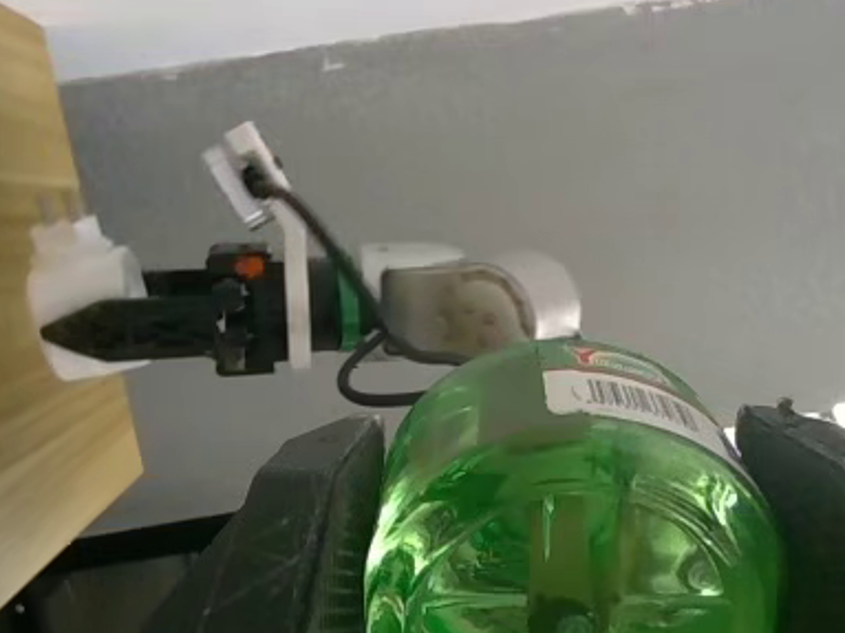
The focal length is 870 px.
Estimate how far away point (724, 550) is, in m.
0.08
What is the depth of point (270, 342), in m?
0.38
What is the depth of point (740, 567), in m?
0.08
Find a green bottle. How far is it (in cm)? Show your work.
Location: (574, 556)
Opposite edges: (372, 551), (777, 576)
Size in pixels = √((777 - 372)² + (576 - 551)²) = 406 px
True size ≈ 3.9 cm
Distance from the camera = focal length × true size / size in pixels = 870 × 3.9 / 406 = 8.4 cm
